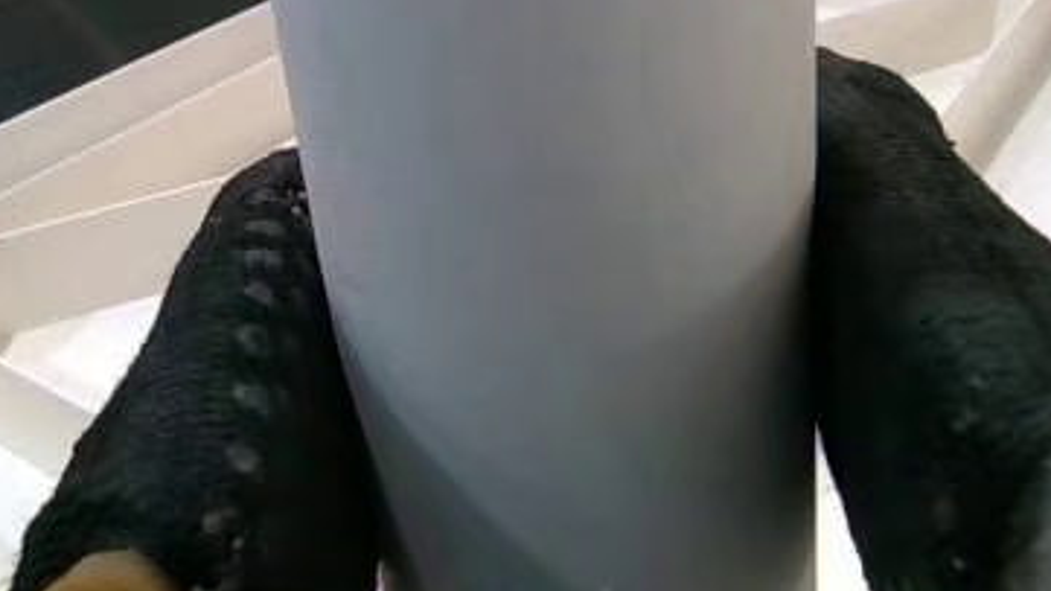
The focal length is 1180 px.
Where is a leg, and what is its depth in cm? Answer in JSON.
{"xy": [513, 42], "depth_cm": 6.0}
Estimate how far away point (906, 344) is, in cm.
6.4
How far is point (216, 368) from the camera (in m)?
0.066
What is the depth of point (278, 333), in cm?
6.9
